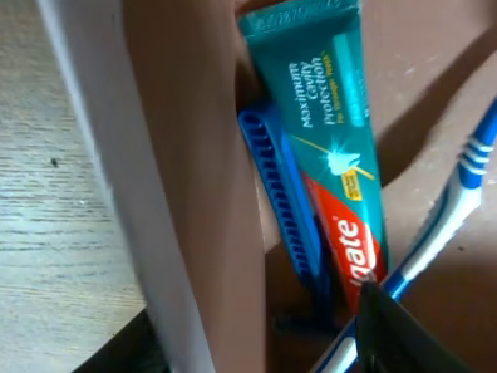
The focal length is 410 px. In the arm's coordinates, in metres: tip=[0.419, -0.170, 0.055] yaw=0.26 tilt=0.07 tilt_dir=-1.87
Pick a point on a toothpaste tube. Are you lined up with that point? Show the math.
Toothpaste tube: at (301, 33)
Where the gripper would land: (279, 187)
Gap right in the picture ≈ 0.006 m
Gap up in the picture ≈ 0.050 m
Picture right, in the arm's axes = (cos(yaw), sin(yaw)) = (cos(0.26), sin(0.26)) = (0.966, 0.257)
Picture up, in the arm's axes = (-sin(yaw), cos(yaw)) = (-0.257, 0.966)
Move = gap right × picture right + gap up × picture up = 0.006 × (0.966, 0.257) + 0.050 × (-0.257, 0.966) = (-0.007, 0.050) m
Target = tip + move = (0.419, -0.170) + (-0.007, 0.050) = (0.412, -0.120) m
Distance to move = √((-0.007)² + 0.050²) = 0.050 m
Lined up (within 0.02 m)? 0.050 ≥ 0.02, so no
